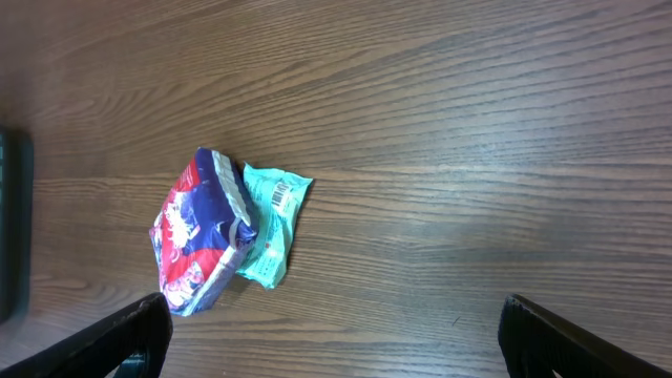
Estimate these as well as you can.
Question for the scene: gripper goes 50 cm ahead in its facing direction — is the barcode near (280, 194) still beyond it?
Answer:
No
State whether the barcode near (280, 194) appears left or right of the gripper.
Answer:
left
